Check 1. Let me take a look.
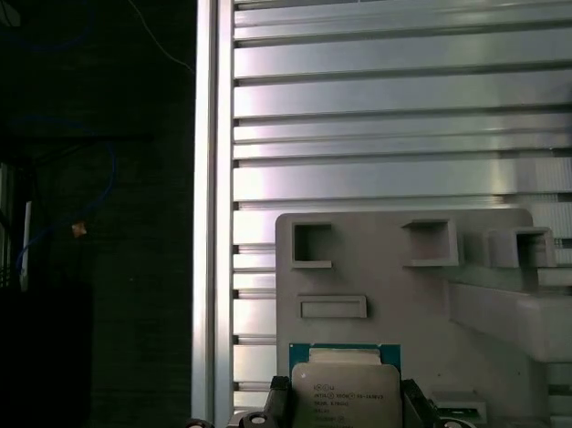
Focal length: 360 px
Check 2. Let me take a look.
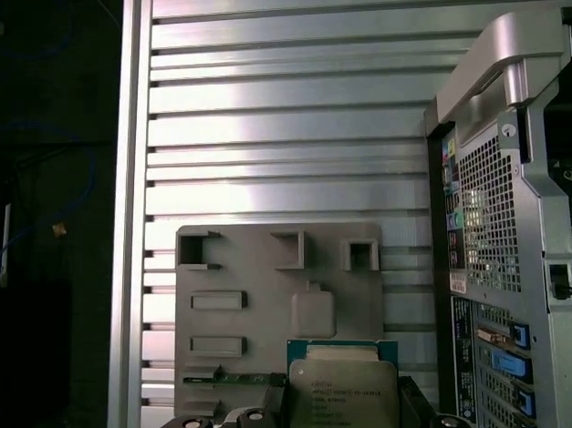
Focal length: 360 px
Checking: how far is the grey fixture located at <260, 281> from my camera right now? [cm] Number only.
37.5

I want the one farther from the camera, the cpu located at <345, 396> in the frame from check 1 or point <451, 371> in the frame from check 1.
point <451, 371> in the frame from check 1

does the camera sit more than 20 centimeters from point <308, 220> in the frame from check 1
Yes.

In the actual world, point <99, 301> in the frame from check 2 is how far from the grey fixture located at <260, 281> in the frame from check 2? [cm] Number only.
117.5

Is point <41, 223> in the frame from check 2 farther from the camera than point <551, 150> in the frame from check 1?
Yes.

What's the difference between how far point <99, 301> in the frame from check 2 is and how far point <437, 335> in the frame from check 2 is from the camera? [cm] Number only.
97.4

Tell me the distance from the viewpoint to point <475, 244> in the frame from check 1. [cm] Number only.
31.0

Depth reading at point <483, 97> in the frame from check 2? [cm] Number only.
26.7

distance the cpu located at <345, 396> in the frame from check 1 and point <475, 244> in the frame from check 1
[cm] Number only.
22.1

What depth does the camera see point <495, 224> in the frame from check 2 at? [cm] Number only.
24.9

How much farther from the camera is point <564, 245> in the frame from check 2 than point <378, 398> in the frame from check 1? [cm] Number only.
5.7

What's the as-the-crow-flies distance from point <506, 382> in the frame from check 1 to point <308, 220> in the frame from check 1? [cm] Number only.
21.8

